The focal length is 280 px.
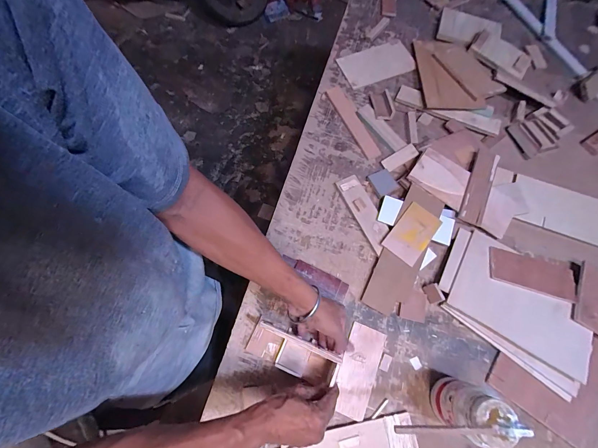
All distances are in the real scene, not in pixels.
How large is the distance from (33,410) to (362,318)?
0.492 metres

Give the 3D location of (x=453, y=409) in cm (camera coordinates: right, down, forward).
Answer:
(24.3, 29.3, 44.1)

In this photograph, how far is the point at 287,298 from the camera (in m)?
0.425

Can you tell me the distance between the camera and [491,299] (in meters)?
0.563

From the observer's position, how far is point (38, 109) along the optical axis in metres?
0.181

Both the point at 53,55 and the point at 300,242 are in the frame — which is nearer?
the point at 53,55

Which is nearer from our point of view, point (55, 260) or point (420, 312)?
point (55, 260)

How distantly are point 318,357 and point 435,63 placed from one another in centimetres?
82.7

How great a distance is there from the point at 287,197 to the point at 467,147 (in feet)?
1.518

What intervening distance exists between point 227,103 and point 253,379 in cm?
168.4

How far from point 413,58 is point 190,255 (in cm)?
81.6

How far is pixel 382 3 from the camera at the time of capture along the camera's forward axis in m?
0.852

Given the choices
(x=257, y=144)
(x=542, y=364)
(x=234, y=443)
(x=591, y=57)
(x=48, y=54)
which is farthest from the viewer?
(x=257, y=144)

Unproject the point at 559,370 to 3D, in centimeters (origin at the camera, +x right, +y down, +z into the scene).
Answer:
(48.5, 27.2, 51.8)

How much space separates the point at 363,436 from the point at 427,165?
564mm

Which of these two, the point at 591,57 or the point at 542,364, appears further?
the point at 591,57

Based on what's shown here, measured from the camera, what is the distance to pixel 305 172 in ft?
2.227

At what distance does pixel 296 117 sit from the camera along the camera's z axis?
5.601 ft

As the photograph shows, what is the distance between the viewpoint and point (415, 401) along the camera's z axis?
526 millimetres

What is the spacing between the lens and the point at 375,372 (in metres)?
0.537

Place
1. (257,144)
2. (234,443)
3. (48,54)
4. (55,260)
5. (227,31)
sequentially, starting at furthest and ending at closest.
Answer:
(227,31), (257,144), (234,443), (55,260), (48,54)

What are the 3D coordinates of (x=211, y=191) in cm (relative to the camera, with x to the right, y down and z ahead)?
(-10.3, -3.9, 32.9)

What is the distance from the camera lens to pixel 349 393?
523mm
